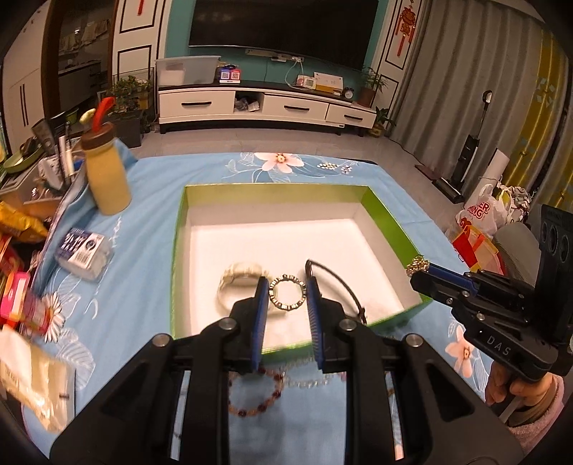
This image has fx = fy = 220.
Question: Which of the two, pixel [445, 164] or pixel [218, 324], is further from the camera?
Answer: Pixel [445, 164].

Question: Checking: how far is the green box near [178, 229] from my camera right now? A rough figure will do.
Answer: 8 inches.

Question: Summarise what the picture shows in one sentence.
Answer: A black gripper holds a beaded ring over an open box with bracelets in it on a cloth-covered table, with a television and a low white cabinet in the background.

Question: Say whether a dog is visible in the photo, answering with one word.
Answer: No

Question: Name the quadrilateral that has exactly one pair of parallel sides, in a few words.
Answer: A trapezoid (or trapezium)

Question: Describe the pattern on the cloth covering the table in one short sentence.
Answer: The cloth has a floral pattern on a light blue background.

Question: Straight-line distance, the point near [106, 172] to the green box near [178, 229]? A rough figure will do.
Answer: 7 inches.

Question: Along the viewing direction, how far away is the point near [106, 172]? A rough figure will do.
Answer: 10 inches.

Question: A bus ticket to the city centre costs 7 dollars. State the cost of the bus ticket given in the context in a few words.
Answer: 7 dollars

